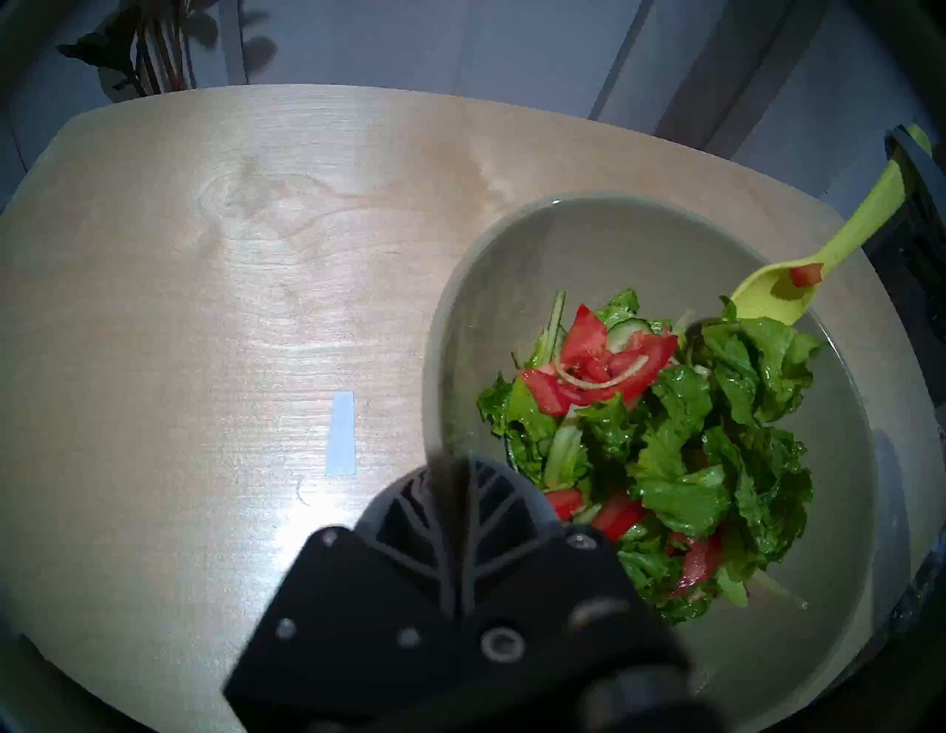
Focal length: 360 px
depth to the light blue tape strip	180mm
